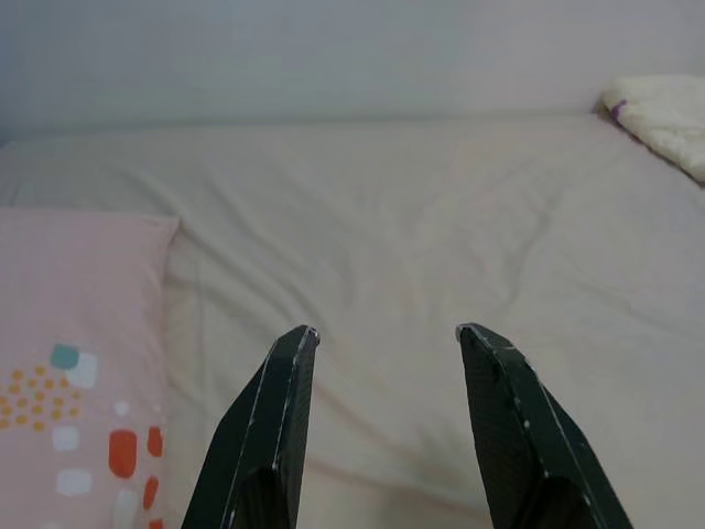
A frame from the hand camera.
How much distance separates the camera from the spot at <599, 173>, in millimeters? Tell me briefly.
In camera coordinates, the spot at <599, 173> has a depth of 832 mm.
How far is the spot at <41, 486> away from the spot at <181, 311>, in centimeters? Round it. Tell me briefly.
The distance from the spot at <41, 486> to the spot at <181, 311> is 24 cm.
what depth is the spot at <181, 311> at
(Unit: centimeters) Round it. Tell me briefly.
Looking through the camera, the spot at <181, 311> is about 52 cm away.
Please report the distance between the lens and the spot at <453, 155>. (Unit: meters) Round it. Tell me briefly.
The z-distance from the camera to the spot at <453, 155> is 0.85 m.
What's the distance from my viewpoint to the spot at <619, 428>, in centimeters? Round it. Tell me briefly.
In camera coordinates, the spot at <619, 428> has a depth of 45 cm.
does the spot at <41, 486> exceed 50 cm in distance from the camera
no
